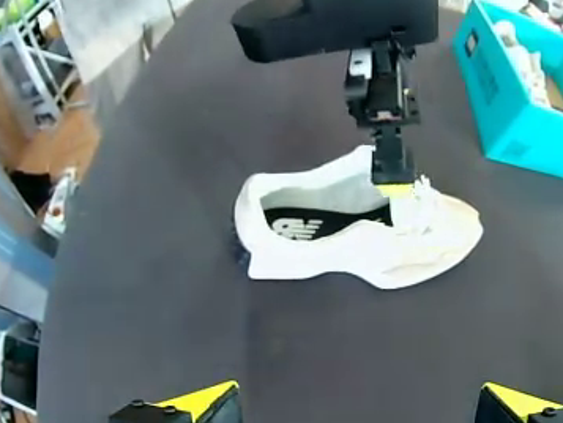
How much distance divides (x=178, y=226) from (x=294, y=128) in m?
0.217

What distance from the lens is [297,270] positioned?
351 mm

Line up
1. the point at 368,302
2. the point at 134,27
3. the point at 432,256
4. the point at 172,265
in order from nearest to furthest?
the point at 432,256 → the point at 368,302 → the point at 172,265 → the point at 134,27

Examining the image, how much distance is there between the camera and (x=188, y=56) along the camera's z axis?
61.1 centimetres

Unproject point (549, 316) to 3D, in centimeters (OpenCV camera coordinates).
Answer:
(36.4, 13.5, 33.0)

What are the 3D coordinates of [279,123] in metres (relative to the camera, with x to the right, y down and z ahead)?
(-0.007, -0.134, 0.498)

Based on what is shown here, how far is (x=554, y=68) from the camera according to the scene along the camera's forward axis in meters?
0.574

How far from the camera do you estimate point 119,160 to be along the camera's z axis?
1.598 ft

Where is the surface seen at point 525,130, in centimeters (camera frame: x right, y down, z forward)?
(34.4, -13.8, 38.2)

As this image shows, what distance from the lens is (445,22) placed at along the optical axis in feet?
2.259

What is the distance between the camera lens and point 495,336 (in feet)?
1.068

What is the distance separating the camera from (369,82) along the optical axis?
6.21 inches

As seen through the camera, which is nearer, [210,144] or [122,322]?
[122,322]

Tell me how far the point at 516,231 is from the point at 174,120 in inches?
22.02

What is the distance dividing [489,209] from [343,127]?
0.252 m

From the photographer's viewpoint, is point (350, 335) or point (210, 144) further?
point (210, 144)

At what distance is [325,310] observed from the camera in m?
0.360

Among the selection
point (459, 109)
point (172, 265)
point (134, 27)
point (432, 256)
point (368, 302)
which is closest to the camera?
point (432, 256)

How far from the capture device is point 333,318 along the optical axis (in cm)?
35.5

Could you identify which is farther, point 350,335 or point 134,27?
point 134,27

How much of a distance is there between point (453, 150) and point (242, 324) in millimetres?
400

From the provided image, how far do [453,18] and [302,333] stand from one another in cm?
87.2

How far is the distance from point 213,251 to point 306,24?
0.302 m
